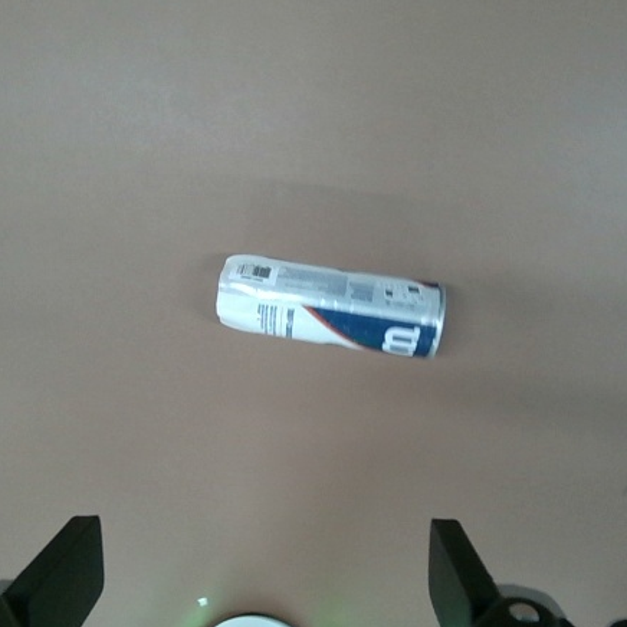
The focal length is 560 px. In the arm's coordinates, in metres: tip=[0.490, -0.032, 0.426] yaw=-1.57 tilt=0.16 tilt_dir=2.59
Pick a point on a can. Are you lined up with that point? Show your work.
Can: at (358, 311)
Going straight down, the gripper lands at: (322, 319)
Gap right in the image ≈ 0.033 m
Gap up in the image ≈ 0.007 m
Image right, in the arm's axes = (cos(yaw), sin(yaw)) = (cos(-1.57), sin(-1.57)) = (0.001, -1.000)
Image up, in the arm's axes = (-sin(yaw), cos(yaw)) = (1.000, 0.001)
Move = gap right × image right + gap up × image up = 0.033 × (0.001, -1.000) + 0.007 × (1.000, 0.001) = (0.007, -0.033) m
New position = tip + move = (0.490, -0.032) + (0.007, -0.033) = (0.497, -0.065) m
Length of the move = √(0.007² + (-0.033)²) = 0.034 m
Lined up (within 0.02 m)? 0.034 ≥ 0.02, so no
